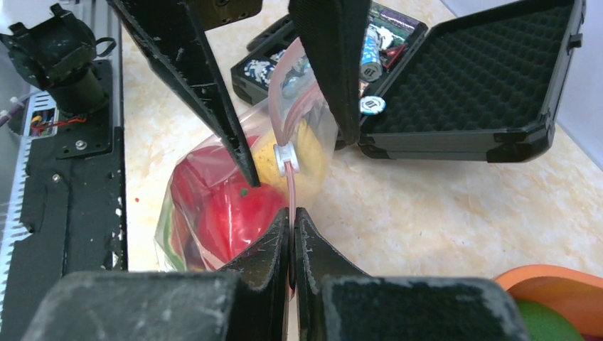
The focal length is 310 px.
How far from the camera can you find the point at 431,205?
0.430 meters

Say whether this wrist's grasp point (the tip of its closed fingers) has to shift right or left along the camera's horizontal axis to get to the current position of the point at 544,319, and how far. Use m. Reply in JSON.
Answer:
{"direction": "right", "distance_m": 0.175}

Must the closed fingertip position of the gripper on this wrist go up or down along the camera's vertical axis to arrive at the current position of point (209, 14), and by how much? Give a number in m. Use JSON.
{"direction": "up", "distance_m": 0.093}

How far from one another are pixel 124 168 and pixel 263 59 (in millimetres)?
262

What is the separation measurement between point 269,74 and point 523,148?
0.332 meters

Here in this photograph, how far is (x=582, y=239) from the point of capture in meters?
0.419

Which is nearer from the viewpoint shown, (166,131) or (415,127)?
(415,127)

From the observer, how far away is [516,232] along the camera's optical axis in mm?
417

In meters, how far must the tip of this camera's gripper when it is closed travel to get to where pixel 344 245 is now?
0.259

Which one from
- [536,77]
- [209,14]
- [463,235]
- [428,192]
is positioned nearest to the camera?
[209,14]

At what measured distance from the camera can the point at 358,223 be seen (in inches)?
16.06

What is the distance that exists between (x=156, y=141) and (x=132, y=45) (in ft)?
0.791

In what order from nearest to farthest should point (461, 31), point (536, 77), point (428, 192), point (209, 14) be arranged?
point (209, 14), point (536, 77), point (428, 192), point (461, 31)

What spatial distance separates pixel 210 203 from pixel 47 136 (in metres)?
0.384

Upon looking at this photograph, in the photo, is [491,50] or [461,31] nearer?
[491,50]

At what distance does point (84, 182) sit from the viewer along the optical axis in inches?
16.03

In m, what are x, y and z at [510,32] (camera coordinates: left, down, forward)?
(-0.314, -0.210, 0.455)

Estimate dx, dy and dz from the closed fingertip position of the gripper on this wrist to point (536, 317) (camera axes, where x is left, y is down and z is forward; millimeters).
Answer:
(-170, 82, 65)

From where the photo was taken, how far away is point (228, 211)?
206 mm

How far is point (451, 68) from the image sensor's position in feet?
1.514

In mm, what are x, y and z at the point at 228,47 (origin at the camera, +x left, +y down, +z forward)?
(138, -235, 577)

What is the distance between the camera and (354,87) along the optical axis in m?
0.131

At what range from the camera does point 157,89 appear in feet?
1.668

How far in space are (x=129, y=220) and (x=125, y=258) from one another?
48 mm

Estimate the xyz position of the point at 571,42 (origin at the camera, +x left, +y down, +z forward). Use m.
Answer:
(-0.298, -0.144, 0.336)

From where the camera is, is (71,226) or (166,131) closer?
(71,226)

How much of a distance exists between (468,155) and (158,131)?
42.1 centimetres
